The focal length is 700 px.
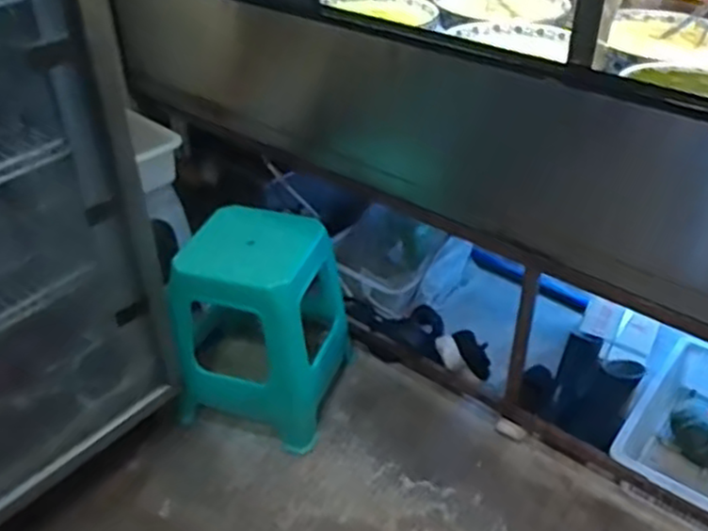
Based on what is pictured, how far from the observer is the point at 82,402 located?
1428 mm

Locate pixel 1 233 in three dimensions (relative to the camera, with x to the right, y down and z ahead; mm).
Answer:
(-705, -65, 1400)

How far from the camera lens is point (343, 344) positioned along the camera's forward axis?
1799 millimetres

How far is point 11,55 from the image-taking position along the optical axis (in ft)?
3.758

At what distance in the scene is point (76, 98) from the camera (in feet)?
4.220

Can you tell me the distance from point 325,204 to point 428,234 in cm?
32.3

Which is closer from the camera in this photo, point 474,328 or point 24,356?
point 24,356

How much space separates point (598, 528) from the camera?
4.770 ft

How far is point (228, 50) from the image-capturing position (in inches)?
72.09

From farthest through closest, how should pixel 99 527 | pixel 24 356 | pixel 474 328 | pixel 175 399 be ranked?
pixel 474 328 → pixel 175 399 → pixel 99 527 → pixel 24 356

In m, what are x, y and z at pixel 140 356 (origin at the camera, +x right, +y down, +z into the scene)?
(-0.458, 0.195, 1.504)

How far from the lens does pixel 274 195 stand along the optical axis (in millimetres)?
2036

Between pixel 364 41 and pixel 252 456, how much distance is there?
3.687 ft

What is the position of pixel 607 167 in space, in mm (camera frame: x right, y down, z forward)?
(734, -284, 2026)

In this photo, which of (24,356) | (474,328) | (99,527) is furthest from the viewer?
(474,328)

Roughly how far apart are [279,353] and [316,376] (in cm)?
12.9

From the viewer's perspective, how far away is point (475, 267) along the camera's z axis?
6.966 ft

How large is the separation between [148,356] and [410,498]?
65.1 cm

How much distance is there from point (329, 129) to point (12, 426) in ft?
3.939

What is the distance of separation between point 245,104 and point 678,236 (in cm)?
163.4

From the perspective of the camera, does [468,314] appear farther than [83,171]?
Yes

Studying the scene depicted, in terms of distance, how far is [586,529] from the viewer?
1.450 meters
